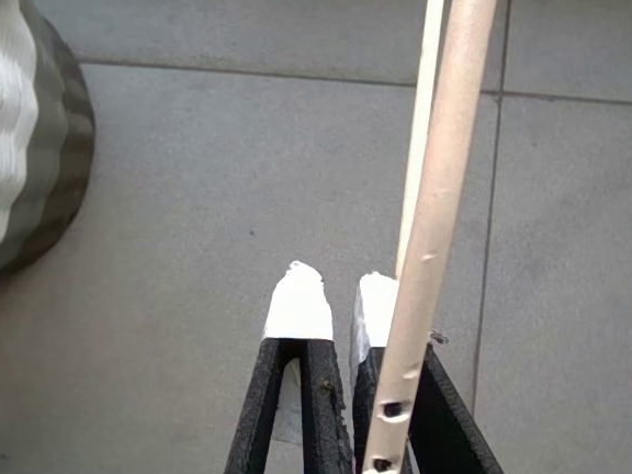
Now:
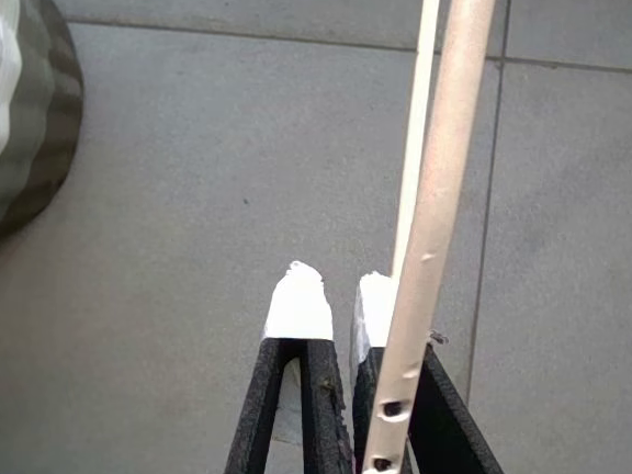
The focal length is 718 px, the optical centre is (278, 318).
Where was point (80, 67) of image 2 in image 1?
[92, 105]
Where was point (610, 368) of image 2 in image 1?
[612, 392]
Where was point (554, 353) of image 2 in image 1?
[556, 378]
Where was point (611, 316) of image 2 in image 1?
[612, 341]
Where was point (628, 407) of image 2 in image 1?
[630, 431]
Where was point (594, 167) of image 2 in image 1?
[592, 196]
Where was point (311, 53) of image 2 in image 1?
[314, 89]
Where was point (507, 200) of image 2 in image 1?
[507, 229]
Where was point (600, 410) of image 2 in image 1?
[603, 434]
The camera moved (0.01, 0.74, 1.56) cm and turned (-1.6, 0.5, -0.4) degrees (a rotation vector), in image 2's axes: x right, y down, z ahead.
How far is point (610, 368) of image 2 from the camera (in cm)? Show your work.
Same point in image 1: (612, 392)
Lens distortion: small
Without the rotation = (612, 392) rotated by (1.6, -0.5, 0.4) degrees = (603, 374)
Parallax in x = 603 - 610 = -7 px, too small to triangulate
Depth ≈ 70.4 cm
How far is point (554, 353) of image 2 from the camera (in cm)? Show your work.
Same point in image 1: (556, 378)
Lens distortion: small
Without the rotation = (556, 378) rotated by (1.6, -0.5, 0.4) degrees = (548, 360)
Parallax in y = 360 - 353 = 7 px, too small to triangulate
Depth ≈ 69.8 cm
